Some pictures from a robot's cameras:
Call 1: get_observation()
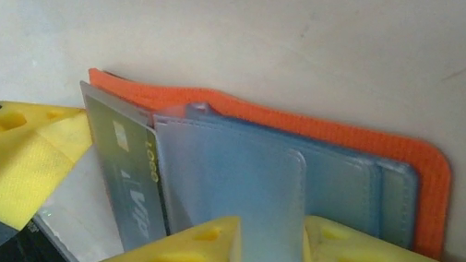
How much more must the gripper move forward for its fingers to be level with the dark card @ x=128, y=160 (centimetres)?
4.5
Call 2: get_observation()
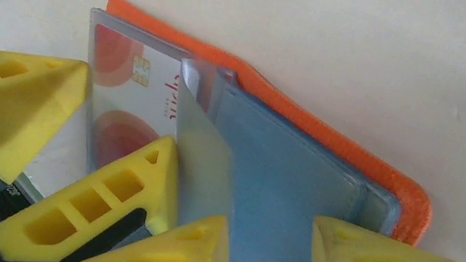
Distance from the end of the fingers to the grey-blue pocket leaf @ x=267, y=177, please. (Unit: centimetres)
2.3
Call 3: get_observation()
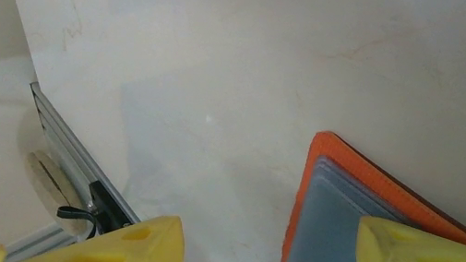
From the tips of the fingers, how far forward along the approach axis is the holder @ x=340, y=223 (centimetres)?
1.6
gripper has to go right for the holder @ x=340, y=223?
Yes
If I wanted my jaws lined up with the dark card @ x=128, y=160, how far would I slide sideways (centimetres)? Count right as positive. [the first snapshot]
-5.4
